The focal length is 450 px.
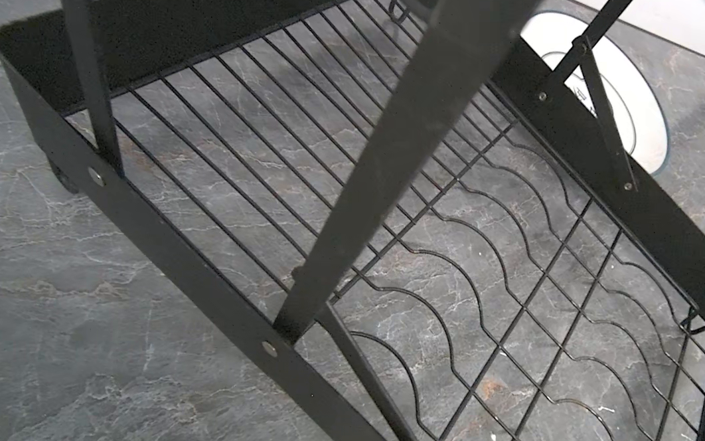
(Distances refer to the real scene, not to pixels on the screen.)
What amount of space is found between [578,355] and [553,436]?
0.200 ft

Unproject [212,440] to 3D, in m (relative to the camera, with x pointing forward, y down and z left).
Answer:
(0.222, 0.099, 0.065)

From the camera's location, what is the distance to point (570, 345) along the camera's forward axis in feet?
0.953

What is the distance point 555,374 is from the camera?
0.909ft

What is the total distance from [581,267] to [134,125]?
0.315 metres

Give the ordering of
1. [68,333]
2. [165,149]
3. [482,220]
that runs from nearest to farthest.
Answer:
[68,333] < [165,149] < [482,220]

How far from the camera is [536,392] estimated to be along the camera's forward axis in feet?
0.875

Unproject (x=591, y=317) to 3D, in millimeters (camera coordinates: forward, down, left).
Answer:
(308, 69, -184)

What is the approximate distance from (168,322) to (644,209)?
1.098ft

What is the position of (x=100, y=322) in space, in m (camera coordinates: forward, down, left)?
(0.238, 0.047, 0.114)

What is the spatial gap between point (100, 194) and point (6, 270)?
5.6 cm

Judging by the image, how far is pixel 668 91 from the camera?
52.1 centimetres

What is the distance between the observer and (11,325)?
22.9cm

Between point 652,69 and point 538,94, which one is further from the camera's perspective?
point 652,69

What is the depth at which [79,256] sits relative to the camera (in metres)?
0.250

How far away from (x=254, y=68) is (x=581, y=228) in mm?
275

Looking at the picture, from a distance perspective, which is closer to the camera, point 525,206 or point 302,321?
point 302,321

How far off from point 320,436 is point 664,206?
0.293 meters

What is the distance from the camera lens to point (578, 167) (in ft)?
1.125

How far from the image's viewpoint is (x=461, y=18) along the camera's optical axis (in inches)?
2.57

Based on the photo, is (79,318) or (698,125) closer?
(79,318)

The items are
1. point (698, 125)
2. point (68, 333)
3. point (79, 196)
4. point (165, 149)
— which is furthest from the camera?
point (698, 125)

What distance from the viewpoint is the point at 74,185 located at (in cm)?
26.6
